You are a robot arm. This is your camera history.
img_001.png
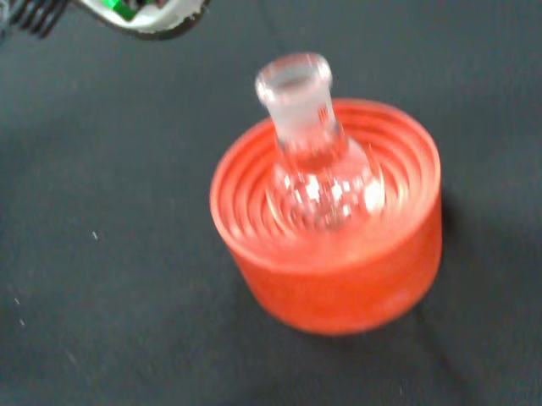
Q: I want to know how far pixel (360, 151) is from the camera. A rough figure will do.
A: 21 centimeters
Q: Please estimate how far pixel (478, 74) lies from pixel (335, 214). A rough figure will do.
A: 16 centimeters
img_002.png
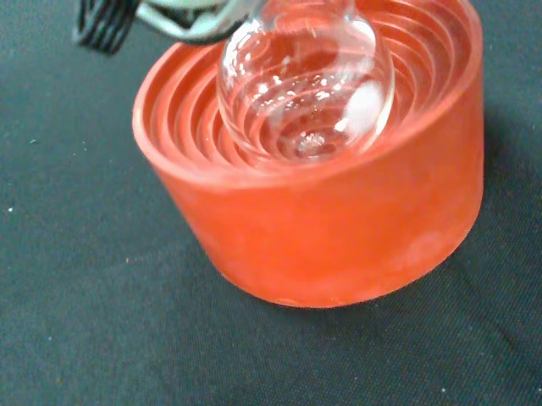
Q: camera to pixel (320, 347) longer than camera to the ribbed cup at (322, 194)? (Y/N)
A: Y
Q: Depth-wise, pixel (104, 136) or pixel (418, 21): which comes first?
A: pixel (418, 21)
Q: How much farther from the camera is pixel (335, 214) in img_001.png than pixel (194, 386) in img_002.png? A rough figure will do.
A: 6 centimeters
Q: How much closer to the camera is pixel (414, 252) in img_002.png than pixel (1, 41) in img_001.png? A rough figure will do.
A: 34 centimeters
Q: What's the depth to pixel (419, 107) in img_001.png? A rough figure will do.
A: 29 centimeters
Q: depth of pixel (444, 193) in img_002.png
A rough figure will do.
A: 13 centimeters
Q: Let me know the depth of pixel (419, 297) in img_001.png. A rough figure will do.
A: 22 centimeters
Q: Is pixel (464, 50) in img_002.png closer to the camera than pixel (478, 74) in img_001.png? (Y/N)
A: Y
